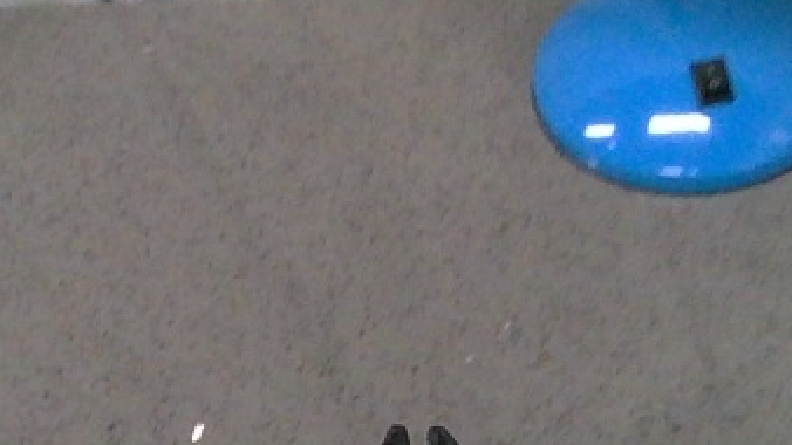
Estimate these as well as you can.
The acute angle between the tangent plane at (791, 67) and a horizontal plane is 23 deg.
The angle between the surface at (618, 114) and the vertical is 64 deg.
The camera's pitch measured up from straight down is 39 deg.
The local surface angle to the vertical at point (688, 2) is 86 deg.
